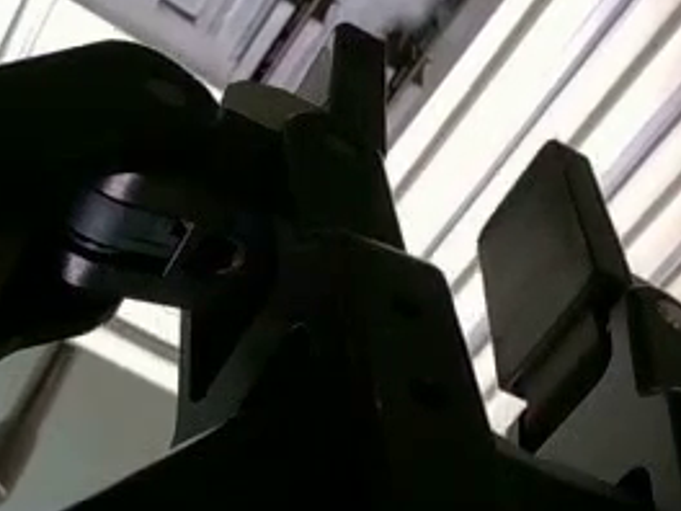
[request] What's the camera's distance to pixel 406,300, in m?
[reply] 0.089 m.
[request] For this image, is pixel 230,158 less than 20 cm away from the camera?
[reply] Yep.
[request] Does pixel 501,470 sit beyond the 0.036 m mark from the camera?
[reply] Yep.
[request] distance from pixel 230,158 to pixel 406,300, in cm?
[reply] 2.9 cm.
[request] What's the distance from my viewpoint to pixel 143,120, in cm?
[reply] 10.3 cm.
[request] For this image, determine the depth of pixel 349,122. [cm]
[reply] 11.9 cm.
